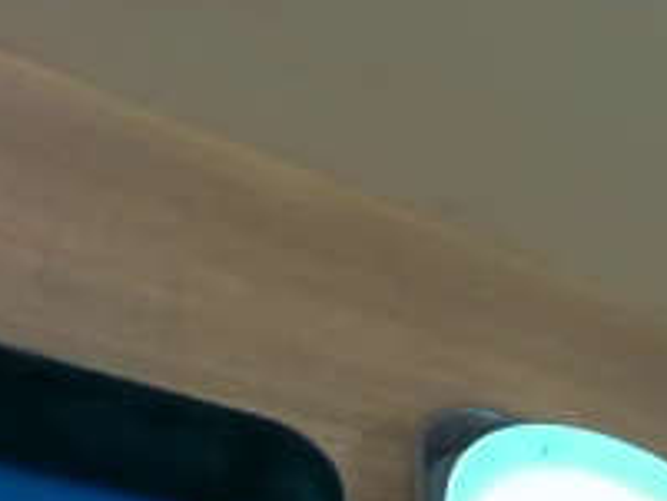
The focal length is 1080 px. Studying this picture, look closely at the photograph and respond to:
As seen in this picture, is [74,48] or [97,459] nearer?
[97,459]

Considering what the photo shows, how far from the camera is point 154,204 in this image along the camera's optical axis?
52.5 cm

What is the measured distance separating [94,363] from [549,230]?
0.33m

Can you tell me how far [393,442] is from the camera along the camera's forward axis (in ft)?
1.43

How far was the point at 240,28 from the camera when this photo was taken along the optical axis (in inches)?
23.30

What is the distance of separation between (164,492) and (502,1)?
342 mm

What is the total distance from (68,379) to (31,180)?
7.07 inches

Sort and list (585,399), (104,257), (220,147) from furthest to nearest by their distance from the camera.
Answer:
(220,147) → (585,399) → (104,257)

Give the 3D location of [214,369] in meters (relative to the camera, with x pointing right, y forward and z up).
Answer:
(-0.044, 0.432, -0.047)

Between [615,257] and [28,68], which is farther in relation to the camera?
[615,257]

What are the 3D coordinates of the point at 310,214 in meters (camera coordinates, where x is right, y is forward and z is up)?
(-0.009, 0.584, 0.018)

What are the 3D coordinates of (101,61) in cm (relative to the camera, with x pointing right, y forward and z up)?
(-11.3, 60.0, 9.4)

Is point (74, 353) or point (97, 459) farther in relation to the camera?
point (74, 353)

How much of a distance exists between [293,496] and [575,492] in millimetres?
148

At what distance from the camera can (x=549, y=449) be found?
44.6cm

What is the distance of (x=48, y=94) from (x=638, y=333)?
1.132 ft

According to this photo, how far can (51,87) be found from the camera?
0.58 m

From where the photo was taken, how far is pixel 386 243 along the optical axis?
1.941 ft

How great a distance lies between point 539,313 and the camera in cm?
60.1

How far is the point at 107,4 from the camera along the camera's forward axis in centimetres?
58.5

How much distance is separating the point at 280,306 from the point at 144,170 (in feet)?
0.34

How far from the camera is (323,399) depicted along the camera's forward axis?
0.45 metres

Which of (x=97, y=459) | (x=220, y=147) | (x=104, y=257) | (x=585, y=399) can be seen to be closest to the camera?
(x=97, y=459)
